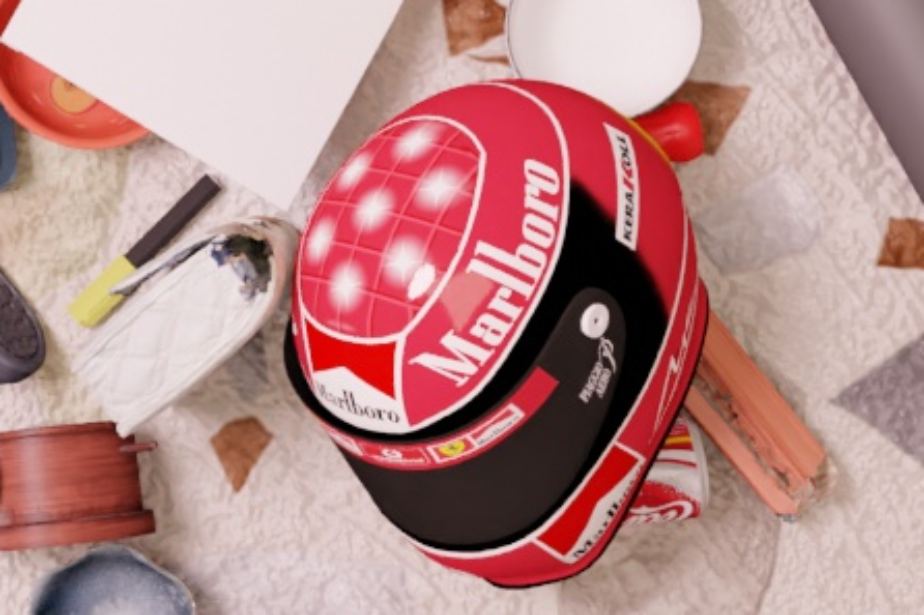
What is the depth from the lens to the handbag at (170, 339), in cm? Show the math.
Opposite edges: (87, 393), (293, 226)
Real size across the line of sight: about 15.4 cm
Size in pixels = sqrt((293 - 87)^2 + (393 - 226)^2) = 265 px
Focal length: about 1900 px
Depth = focal length * real size / size in pixels = 1900 * 15.4 / 265 = 110.4 cm
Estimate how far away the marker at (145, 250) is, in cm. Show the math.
Opposite edges: (215, 179), (76, 324)
Real size across the line of sight: about 12.6 cm
Size in pixels = sqrt((215 - 76)^2 + (324 - 179)^2) = 201 px
Depth = focal length * real size / size in pixels = 1900 * 12.6 / 201 = 119.1 cm
